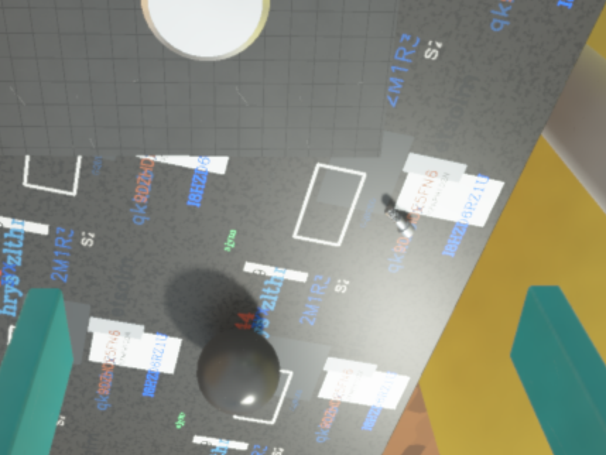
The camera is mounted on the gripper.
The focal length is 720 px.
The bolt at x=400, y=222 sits 58.3 cm from the camera.
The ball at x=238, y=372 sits 58.9 cm from the camera.
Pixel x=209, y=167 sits 55.2 cm from the camera.
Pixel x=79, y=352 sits 64.7 cm from the camera.
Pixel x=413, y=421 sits 177.9 cm from the camera.
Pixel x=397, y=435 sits 180.3 cm from the camera.
